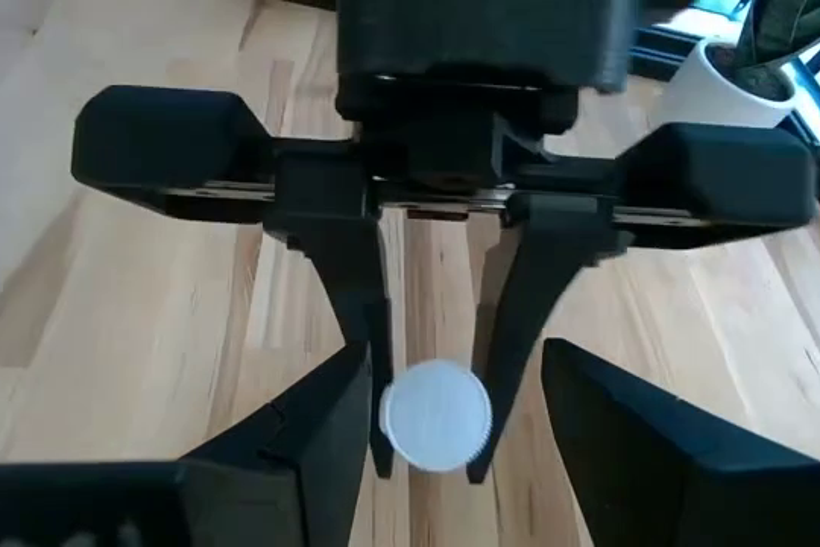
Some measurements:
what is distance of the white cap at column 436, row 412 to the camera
Approx. 12.0 cm
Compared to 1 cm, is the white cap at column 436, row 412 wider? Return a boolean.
True
